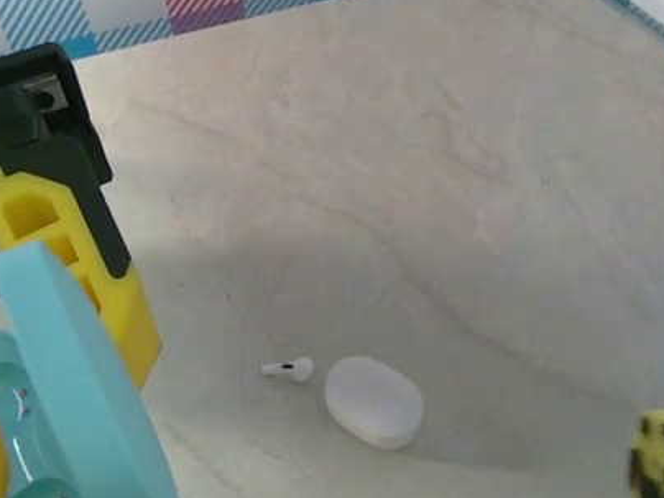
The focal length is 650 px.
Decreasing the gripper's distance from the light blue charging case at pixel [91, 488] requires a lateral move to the left.
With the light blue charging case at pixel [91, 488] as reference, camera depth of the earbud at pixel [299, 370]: farther.
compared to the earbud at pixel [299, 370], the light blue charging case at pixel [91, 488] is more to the left in this shot.
